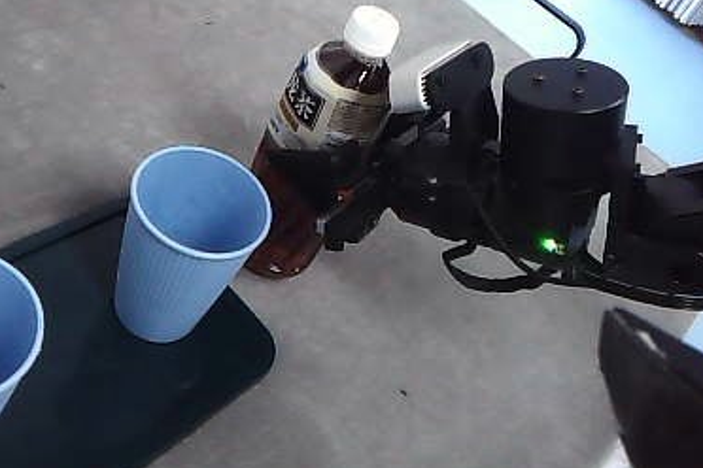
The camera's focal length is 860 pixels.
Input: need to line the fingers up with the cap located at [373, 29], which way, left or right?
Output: The cap located at [373, 29]? right.
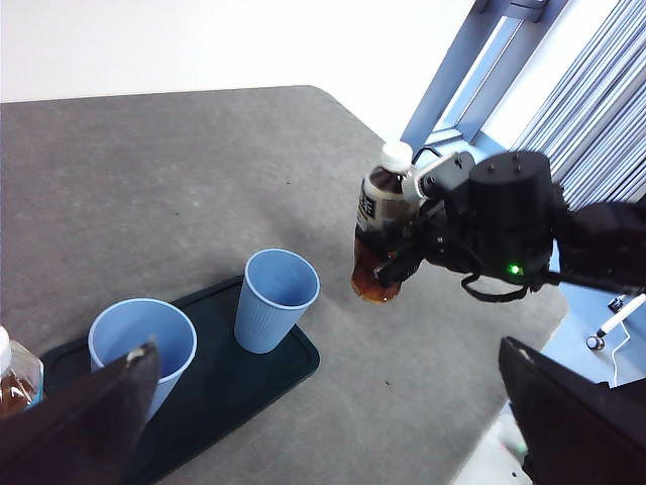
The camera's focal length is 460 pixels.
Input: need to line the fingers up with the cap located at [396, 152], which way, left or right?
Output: The cap located at [396, 152]? right.
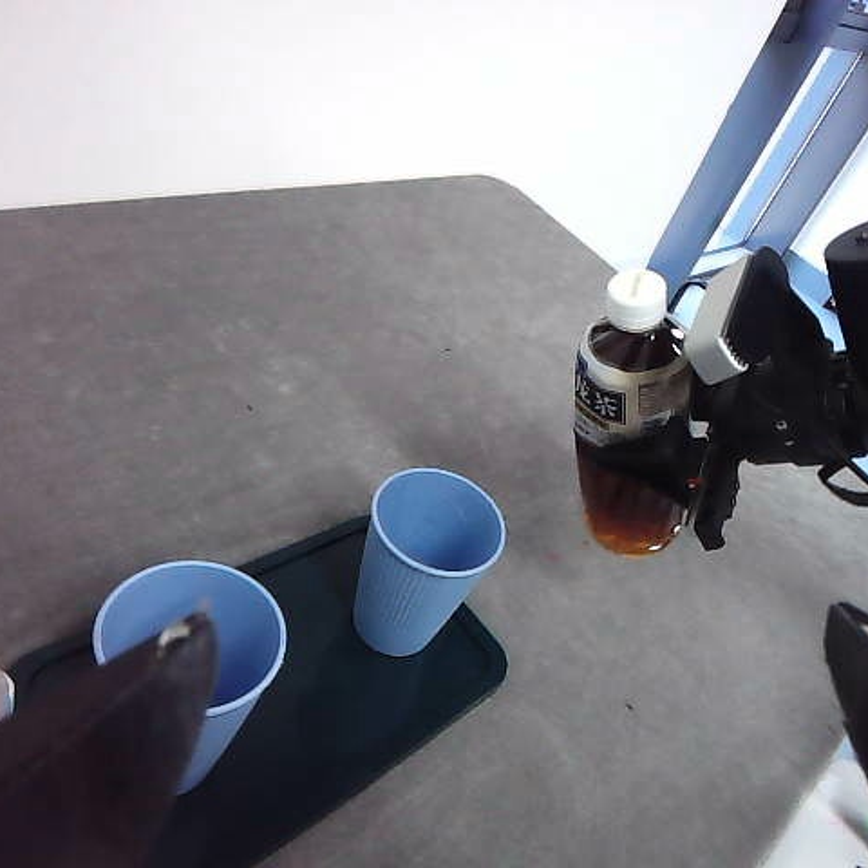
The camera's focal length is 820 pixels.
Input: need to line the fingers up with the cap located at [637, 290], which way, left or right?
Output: The cap located at [637, 290]? right.
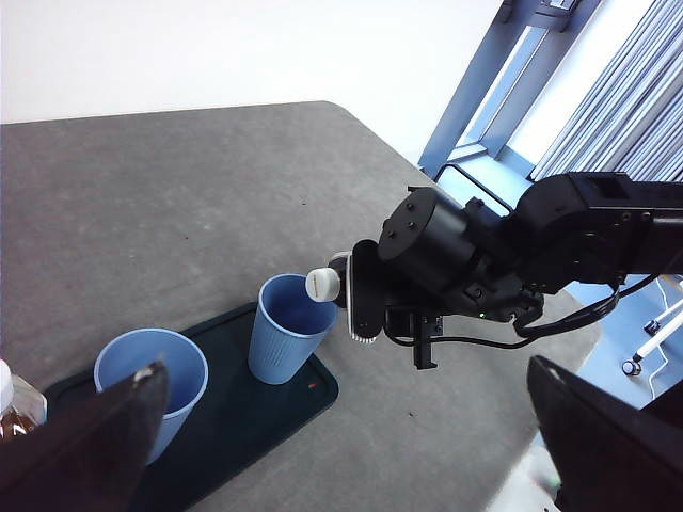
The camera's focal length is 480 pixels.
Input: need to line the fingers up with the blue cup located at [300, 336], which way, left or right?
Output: The blue cup located at [300, 336]? left.
